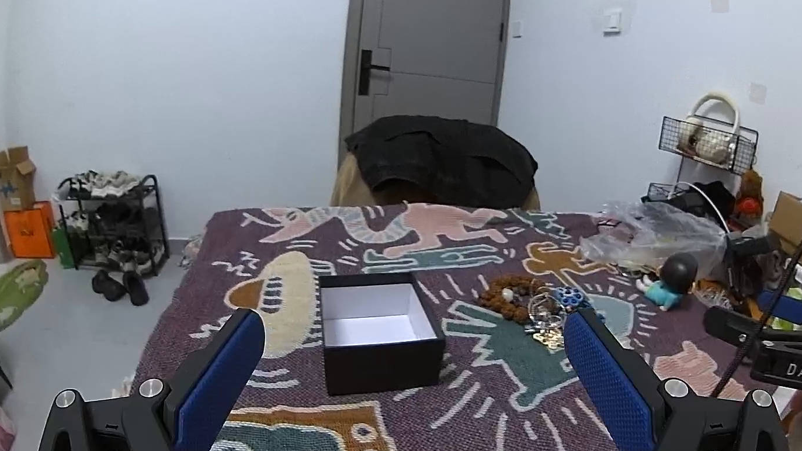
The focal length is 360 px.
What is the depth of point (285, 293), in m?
0.416
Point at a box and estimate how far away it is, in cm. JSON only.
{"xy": [381, 333], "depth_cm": 36.7}
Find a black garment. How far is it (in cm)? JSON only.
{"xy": [468, 164], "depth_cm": 87.1}
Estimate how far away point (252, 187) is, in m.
1.753
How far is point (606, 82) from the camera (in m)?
1.154
